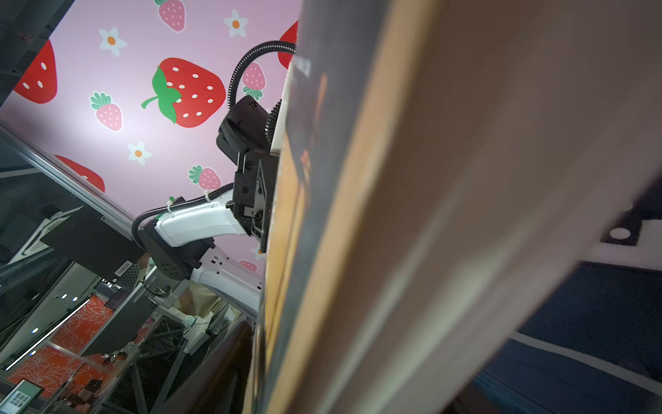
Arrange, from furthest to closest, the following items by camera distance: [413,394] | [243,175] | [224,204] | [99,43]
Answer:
[99,43], [224,204], [243,175], [413,394]

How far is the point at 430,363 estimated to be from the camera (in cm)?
6.6

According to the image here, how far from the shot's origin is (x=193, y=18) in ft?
2.01

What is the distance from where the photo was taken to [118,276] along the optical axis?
80.2 cm

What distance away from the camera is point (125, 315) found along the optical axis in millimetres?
799

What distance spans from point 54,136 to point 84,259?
359mm

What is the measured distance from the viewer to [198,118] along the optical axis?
0.67 metres

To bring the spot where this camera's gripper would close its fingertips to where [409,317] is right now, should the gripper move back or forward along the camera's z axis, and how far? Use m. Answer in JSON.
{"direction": "back", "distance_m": 0.027}

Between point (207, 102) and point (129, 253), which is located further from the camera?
point (129, 253)

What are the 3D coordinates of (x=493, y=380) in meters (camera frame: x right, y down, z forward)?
(0.166, 0.167, 0.231)

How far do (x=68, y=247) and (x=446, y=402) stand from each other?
3.485 feet

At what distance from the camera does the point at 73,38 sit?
1.903 ft

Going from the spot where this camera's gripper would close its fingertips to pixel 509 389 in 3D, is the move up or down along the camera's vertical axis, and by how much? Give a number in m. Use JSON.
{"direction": "down", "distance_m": 0.113}

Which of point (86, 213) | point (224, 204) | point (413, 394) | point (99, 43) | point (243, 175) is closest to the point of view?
point (413, 394)

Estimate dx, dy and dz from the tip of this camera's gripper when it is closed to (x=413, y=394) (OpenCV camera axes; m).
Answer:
(0.025, -0.001, -0.031)

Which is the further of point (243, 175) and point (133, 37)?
point (133, 37)

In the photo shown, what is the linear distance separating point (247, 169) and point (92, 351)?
103.7cm

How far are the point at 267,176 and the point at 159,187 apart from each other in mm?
697

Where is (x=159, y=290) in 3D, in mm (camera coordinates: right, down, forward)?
(-613, 304, 845)

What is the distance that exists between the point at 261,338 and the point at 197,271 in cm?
44.4

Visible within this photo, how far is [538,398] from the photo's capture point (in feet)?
0.65

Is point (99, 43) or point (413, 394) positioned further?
point (99, 43)

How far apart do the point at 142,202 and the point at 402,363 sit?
2.841ft

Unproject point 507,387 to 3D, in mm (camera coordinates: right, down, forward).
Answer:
(170, 164, 218)

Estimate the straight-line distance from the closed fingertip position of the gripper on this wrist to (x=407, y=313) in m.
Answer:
0.04

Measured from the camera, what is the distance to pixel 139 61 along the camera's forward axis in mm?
615

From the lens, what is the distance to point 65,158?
2.113 feet
